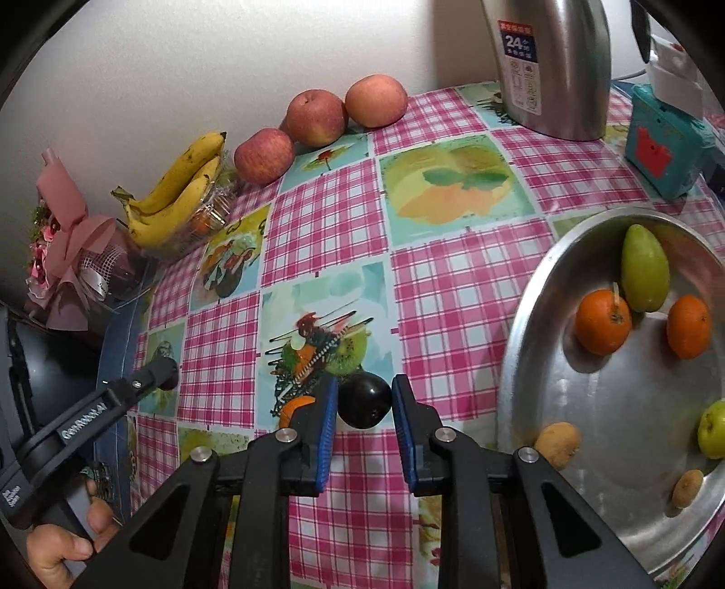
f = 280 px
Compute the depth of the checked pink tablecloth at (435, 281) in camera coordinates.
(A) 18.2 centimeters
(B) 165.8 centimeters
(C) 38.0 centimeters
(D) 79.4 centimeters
A
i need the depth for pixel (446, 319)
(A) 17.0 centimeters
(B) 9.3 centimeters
A
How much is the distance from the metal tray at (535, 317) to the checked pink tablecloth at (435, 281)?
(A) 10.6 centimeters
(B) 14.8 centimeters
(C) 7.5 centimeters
C
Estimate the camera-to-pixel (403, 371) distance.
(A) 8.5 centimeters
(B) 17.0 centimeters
B
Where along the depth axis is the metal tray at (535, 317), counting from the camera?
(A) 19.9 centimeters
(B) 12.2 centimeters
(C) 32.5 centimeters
B
